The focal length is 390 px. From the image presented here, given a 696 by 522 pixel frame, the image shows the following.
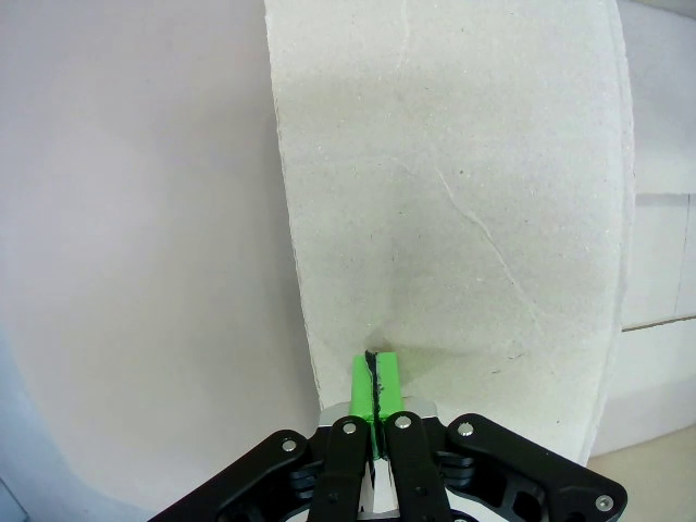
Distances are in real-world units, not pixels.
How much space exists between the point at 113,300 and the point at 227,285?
79mm

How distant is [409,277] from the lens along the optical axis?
139 millimetres

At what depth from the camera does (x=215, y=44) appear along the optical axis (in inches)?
7.44

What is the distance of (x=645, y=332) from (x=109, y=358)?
394 millimetres

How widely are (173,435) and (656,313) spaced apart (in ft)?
1.232

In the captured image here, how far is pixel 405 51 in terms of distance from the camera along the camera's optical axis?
0.114m

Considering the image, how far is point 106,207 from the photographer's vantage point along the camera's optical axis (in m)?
0.208

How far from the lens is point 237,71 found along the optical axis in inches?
7.62

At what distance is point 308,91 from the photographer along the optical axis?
12.5 cm

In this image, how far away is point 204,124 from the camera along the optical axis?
0.200 meters

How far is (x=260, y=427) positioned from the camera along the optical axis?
24.6 cm

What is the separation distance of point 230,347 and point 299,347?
0.043 metres

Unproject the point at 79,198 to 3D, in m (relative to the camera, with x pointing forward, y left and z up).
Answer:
(0.205, 0.161, 0.044)

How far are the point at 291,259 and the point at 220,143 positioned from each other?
0.076 meters

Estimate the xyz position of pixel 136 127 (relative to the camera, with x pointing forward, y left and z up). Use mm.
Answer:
(198, 118, 82)

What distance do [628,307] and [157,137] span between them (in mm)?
333

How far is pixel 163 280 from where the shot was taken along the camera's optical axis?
220 millimetres

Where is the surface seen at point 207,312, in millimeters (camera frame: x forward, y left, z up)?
(225, 79, -26)
